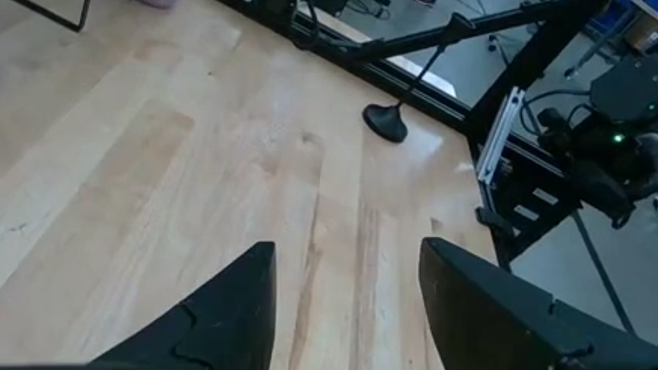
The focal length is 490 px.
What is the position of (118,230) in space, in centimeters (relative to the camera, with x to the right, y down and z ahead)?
(-15.3, 3.3, 34.6)

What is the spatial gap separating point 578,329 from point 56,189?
14.15 inches

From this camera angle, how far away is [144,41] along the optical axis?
52.5 centimetres

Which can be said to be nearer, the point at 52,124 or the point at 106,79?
the point at 52,124

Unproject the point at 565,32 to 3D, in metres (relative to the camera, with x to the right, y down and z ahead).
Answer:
(0.324, -0.211, 0.684)

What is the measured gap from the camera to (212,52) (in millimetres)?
579

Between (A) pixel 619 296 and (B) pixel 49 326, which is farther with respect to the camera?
(A) pixel 619 296

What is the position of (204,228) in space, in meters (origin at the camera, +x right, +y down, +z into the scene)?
(-0.101, 0.035, 0.389)

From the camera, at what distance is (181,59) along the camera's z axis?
537 millimetres

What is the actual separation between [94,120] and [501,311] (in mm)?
412

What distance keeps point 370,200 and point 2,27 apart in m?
0.396

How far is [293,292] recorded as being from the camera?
39.3cm

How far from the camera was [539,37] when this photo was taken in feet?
2.282

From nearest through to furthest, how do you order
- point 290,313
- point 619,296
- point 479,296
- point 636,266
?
point 479,296 → point 290,313 → point 619,296 → point 636,266

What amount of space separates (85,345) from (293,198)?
234mm

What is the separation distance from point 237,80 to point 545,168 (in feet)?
1.748

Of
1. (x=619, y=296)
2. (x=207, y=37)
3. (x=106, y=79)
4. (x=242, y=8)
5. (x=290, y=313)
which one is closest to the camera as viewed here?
(x=290, y=313)

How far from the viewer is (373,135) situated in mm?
640

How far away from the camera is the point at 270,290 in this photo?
3.68 inches

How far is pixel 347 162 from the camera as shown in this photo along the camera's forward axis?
0.567 meters

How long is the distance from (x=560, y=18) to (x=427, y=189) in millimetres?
309

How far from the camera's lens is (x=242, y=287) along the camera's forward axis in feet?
0.263
